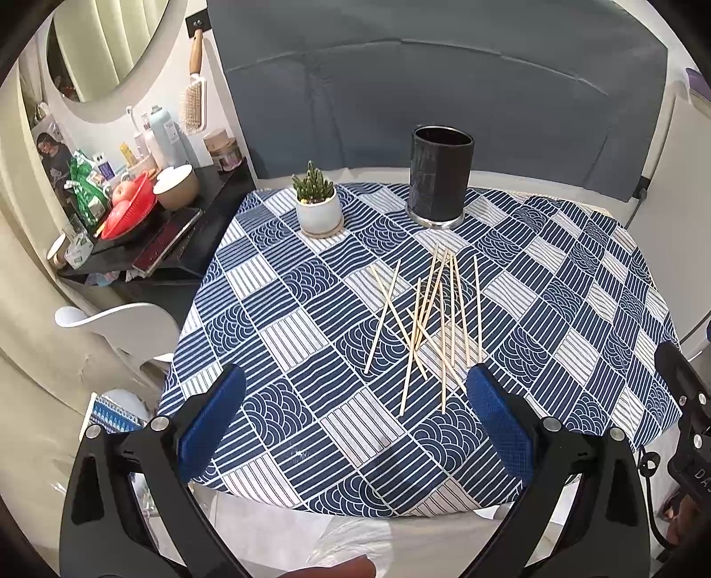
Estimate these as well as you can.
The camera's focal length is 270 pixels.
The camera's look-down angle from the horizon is 53°.
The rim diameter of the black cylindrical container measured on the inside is 95 mm.
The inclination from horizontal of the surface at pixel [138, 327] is 80°.
